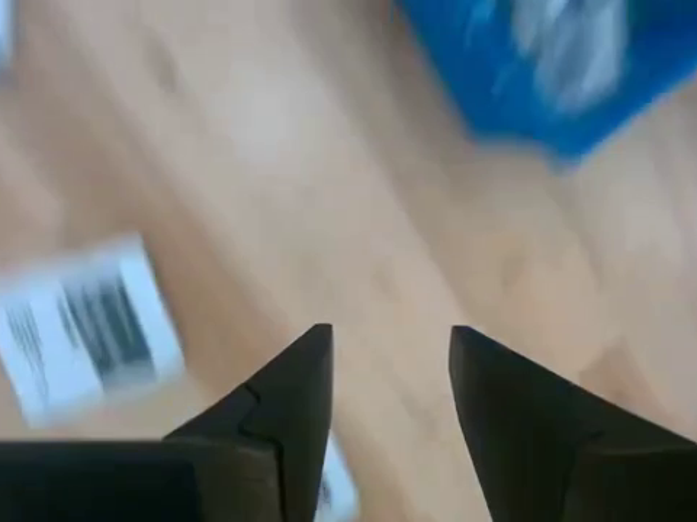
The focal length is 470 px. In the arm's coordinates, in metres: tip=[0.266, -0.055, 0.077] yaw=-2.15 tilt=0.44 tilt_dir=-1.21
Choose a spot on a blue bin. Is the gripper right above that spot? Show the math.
Blue bin: pixel (684, 29)
Going straight down, the gripper lands at: (319, 305)
Error right in the image ≈ 0.142 m
Error up in the image ≈ 0.112 m
Image right, in the arm's axes = (cos(yaw), sin(yaw)) = (cos(-2.15), sin(-2.15)) = (-0.547, -0.837)
Image up, in the arm's axes = (-sin(yaw), cos(yaw)) = (0.837, -0.547)
Move = error right × image right + error up × image up = 0.142 × (-0.547, -0.837) + 0.112 × (0.837, -0.547) = (0.016, -0.180) m
New position = tip + move = (0.266, -0.055) + (0.016, -0.180) = (0.282, -0.235) m
Length of the move = √(0.016² + (-0.180)²) = 0.181 m
Lined up (within 0.02 m)? 0.181 ≥ 0.02, so no
